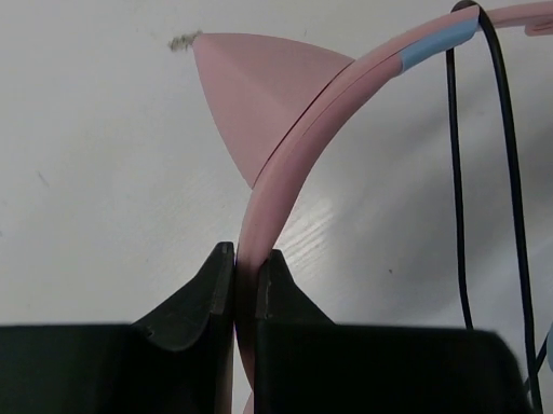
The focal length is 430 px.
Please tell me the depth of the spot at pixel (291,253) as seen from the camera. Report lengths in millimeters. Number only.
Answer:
320
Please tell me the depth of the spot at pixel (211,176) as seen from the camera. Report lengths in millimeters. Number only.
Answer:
335
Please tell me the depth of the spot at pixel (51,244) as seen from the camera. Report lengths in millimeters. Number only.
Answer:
362
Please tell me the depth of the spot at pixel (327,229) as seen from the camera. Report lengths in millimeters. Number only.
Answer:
315
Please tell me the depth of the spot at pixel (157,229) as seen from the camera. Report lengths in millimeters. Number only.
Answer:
342
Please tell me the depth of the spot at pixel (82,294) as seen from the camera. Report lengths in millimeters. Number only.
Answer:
354
